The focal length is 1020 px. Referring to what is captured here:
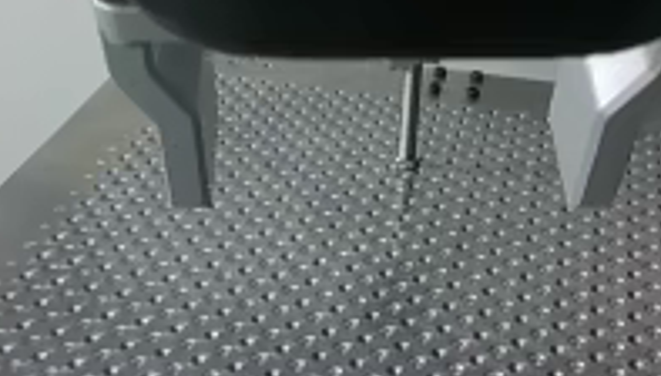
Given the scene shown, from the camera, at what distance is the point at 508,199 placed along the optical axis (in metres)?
0.670

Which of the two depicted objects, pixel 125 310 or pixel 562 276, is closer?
pixel 125 310

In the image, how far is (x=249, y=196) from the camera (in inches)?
26.17

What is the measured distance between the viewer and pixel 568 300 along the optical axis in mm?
583

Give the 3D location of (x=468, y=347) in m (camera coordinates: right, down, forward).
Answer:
(0.073, 0.085, 0.549)

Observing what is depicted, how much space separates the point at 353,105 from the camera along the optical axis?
77.4 cm

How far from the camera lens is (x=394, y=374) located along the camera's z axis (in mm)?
531

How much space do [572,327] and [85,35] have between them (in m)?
1.045

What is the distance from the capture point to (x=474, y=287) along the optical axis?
1.940ft

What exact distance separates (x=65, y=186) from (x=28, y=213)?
35mm

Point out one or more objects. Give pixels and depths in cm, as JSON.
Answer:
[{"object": "post", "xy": [411, 119], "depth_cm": 68.3}]

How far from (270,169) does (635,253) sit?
243 mm

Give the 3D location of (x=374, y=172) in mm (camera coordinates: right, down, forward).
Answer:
(30, -10, 693)

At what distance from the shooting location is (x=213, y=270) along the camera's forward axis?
59.6 centimetres

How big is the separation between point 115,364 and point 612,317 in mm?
271

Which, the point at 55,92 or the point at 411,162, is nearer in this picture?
the point at 411,162

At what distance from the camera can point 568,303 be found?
1.908ft

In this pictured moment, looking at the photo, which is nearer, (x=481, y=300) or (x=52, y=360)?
(x=52, y=360)
